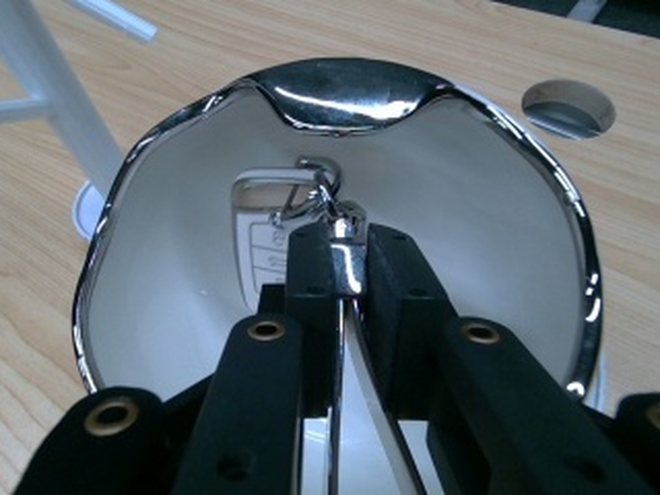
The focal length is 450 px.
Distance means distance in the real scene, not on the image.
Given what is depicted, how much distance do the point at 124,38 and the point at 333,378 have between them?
347 mm

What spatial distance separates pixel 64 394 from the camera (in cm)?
19.1

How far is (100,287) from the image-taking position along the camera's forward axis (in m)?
0.120

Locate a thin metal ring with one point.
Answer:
(347,341)

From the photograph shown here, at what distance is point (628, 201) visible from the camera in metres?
0.227

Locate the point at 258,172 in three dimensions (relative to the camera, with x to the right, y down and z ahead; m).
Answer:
(-0.022, -0.023, 0.138)

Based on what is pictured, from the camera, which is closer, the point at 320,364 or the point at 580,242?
the point at 320,364

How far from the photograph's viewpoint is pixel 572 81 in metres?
0.276

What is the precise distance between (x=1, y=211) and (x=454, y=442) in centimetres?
28.0

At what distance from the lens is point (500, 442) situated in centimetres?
5.5

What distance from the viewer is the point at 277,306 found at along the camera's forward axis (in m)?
0.092

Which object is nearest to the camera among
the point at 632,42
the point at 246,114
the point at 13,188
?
the point at 246,114

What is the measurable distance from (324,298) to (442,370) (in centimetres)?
2.3

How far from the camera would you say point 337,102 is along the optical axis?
0.106 meters

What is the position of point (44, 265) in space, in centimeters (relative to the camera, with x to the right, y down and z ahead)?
(-15.0, 0.9, 22.8)

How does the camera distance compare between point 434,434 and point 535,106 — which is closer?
point 434,434

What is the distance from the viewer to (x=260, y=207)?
0.143 m

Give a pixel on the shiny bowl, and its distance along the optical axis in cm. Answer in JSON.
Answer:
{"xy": [116, 186], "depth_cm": 12.4}

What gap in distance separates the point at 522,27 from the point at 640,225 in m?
0.163
